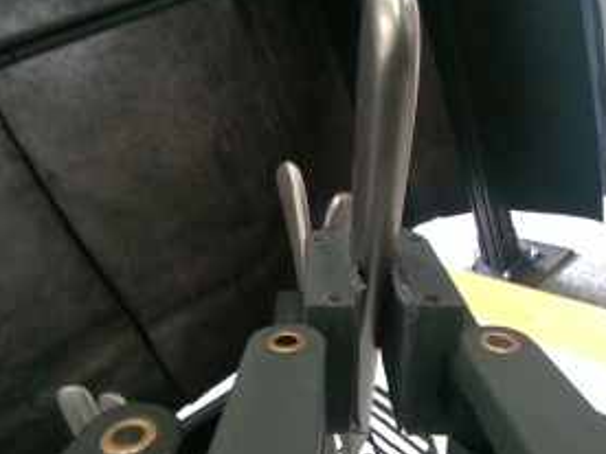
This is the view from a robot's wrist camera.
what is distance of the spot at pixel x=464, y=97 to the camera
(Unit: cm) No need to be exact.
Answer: 130
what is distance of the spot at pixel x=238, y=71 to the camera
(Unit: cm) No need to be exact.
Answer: 107
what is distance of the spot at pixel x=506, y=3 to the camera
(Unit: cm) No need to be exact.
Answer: 117
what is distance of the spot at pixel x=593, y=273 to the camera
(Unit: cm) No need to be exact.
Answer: 136
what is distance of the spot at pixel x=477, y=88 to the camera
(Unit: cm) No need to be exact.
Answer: 130
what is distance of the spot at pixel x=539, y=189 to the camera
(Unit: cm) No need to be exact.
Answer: 134
